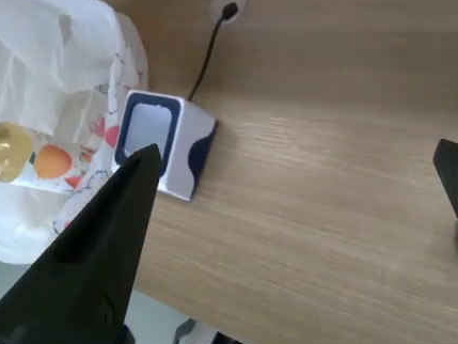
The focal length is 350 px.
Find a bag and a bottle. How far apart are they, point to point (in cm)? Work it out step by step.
Bag: pixel (31, 57), depth ≈ 46.0 cm
Bottle: pixel (25, 158), depth ≈ 39.5 cm
Gap across the image ≈ 14.2 cm
Depth gap = 46.0 - 39.5 = 6.5 cm
Distance = √(gap across the image² + depth gap²) = √(14.2² + 6.5²) = 15.6 cm
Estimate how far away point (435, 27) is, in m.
0.346
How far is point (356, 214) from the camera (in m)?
0.328
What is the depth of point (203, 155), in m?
0.410
